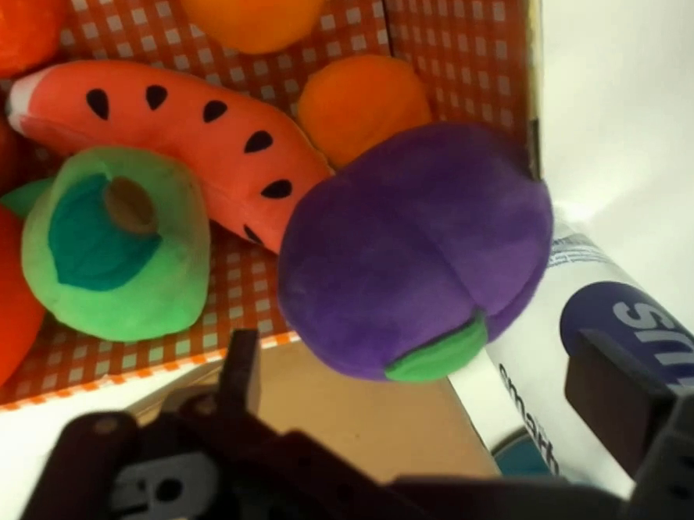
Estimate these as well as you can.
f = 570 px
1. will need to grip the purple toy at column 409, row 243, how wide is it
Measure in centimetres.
around 7.5 centimetres
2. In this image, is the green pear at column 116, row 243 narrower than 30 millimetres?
no
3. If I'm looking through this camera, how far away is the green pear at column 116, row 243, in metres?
around 0.157 metres
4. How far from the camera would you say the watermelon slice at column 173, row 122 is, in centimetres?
around 21.3 centimetres
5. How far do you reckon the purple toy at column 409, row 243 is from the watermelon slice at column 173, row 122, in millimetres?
around 113 millimetres
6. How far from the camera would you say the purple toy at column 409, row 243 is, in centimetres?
around 14.4 centimetres
